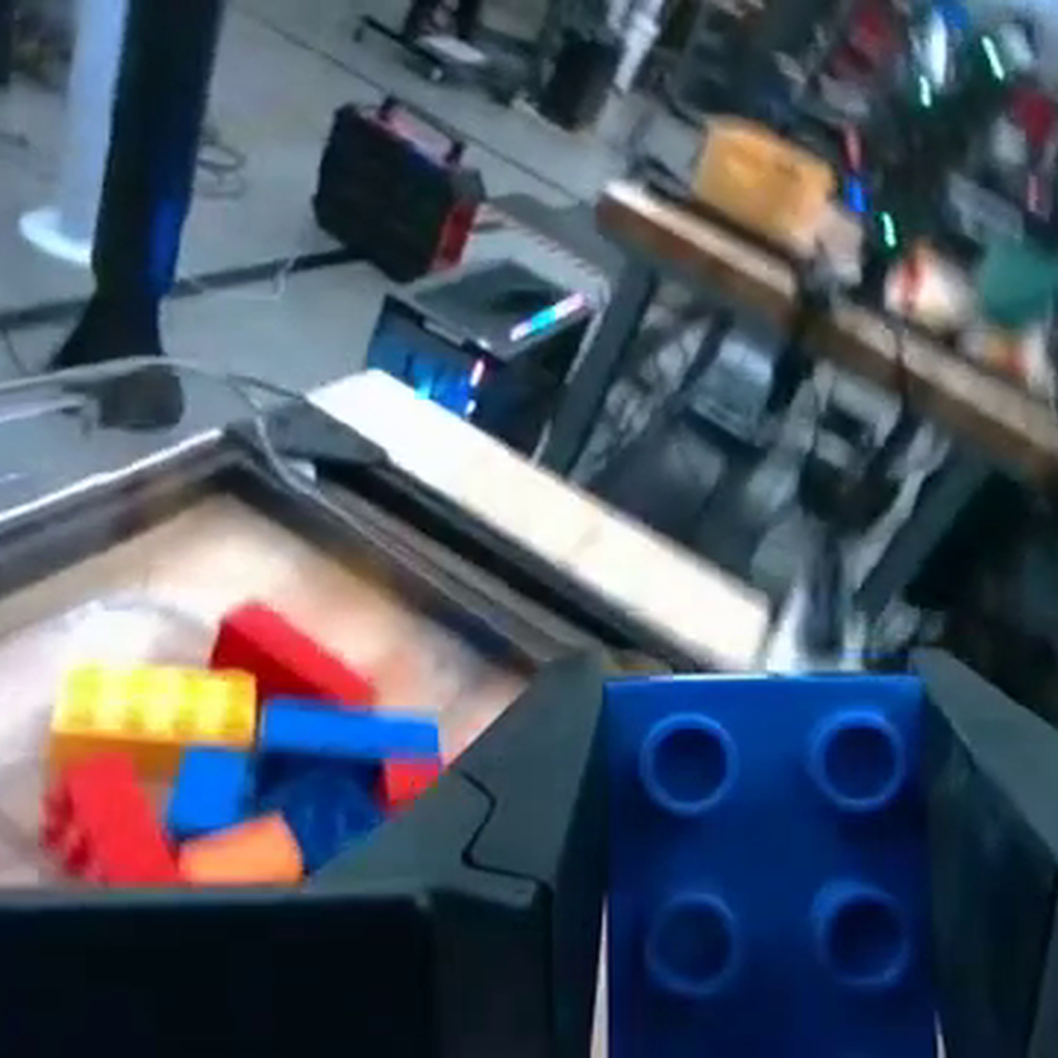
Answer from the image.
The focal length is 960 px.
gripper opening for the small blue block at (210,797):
2.3 cm.
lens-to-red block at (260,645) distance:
36.8 cm.
